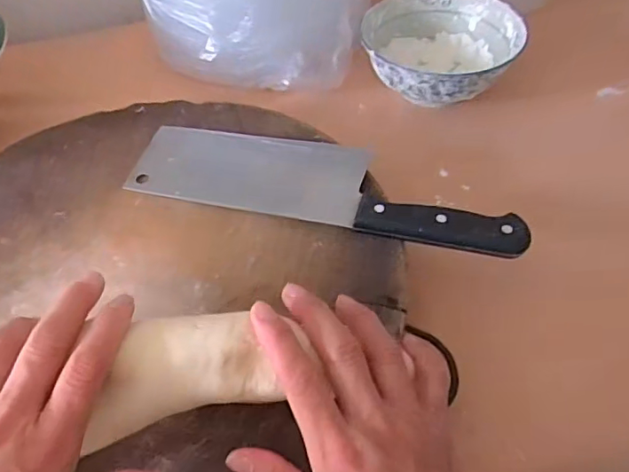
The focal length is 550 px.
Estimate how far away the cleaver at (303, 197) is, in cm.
40.7
